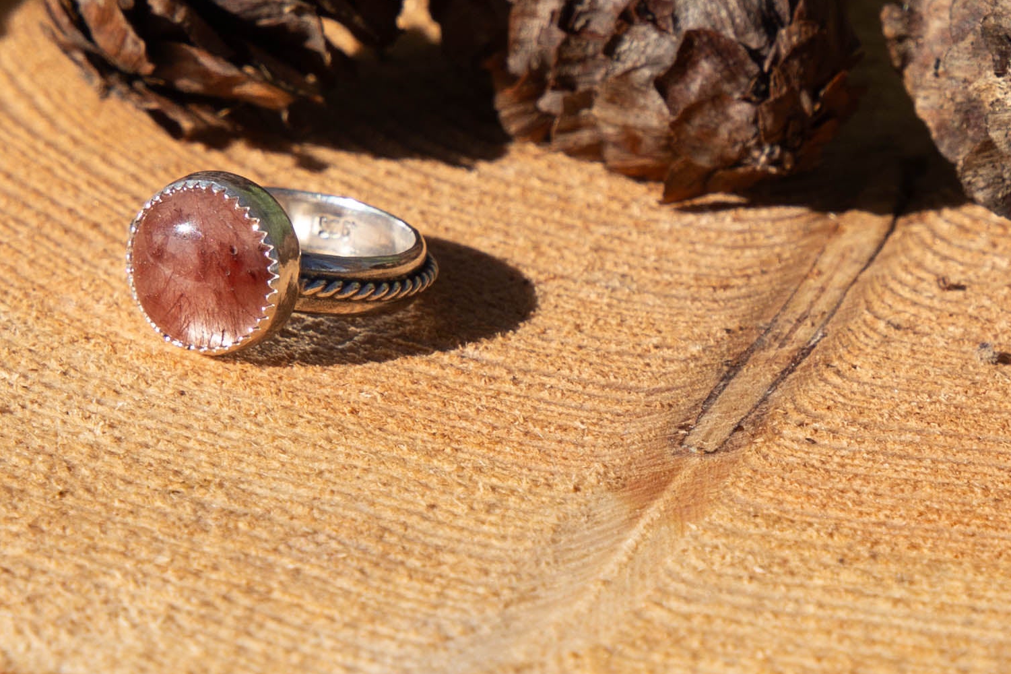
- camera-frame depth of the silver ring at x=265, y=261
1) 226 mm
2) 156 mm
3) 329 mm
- 2) 156 mm
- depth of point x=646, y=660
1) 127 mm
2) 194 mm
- 1) 127 mm
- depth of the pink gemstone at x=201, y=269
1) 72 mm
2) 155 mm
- 2) 155 mm
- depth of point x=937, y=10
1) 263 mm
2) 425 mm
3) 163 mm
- 3) 163 mm
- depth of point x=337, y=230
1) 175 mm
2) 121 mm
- 1) 175 mm
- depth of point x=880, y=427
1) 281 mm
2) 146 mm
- 2) 146 mm
